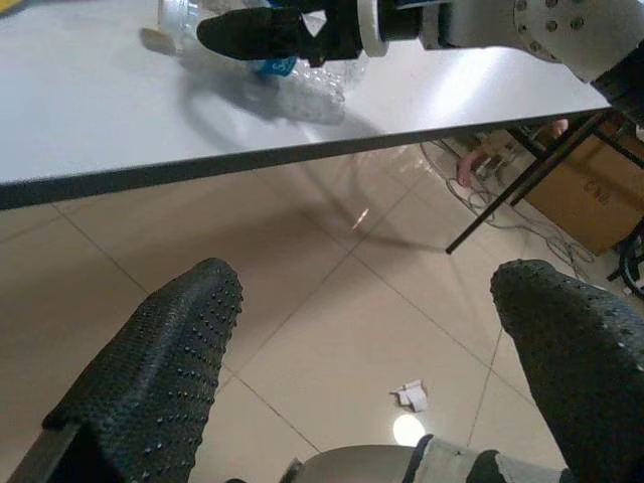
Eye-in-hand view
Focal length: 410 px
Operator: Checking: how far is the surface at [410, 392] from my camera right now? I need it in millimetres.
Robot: 1013 mm
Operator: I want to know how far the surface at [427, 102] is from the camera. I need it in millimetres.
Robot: 386 mm
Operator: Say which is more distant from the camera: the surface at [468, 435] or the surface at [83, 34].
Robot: the surface at [468, 435]
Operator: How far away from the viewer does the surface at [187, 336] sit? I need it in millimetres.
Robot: 72 mm
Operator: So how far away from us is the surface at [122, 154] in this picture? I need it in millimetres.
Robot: 188 mm
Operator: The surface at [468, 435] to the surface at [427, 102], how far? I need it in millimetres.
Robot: 940 mm
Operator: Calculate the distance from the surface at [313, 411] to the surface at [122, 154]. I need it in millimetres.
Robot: 816 mm
